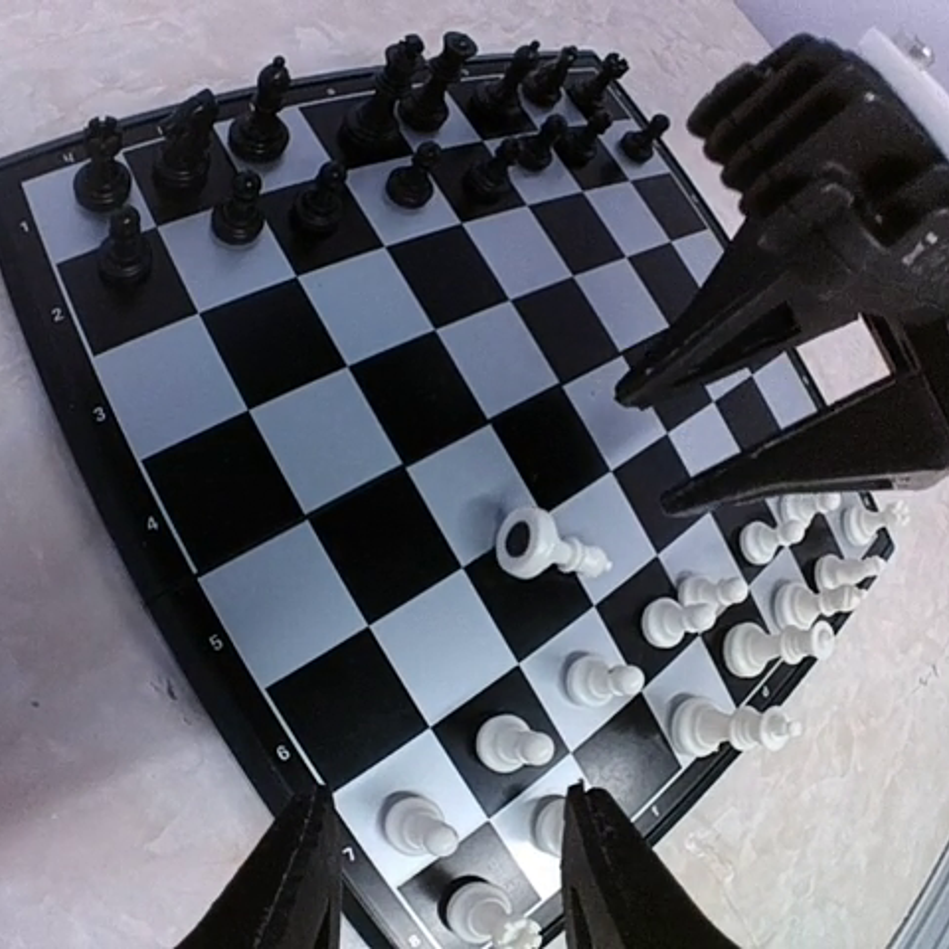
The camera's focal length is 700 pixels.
What is the projected distance from the fingertips to the white pawn at (507,746) along the approach direction in cm? Digits only.
6.1
In the left-right direction, how far is the white pawn at (507,746) from the fingers in cm? Digits only. Count right as positive.
+1.6
Does the hand's line of travel pass the board at (309,426) at a distance of 2 cm or less?
no
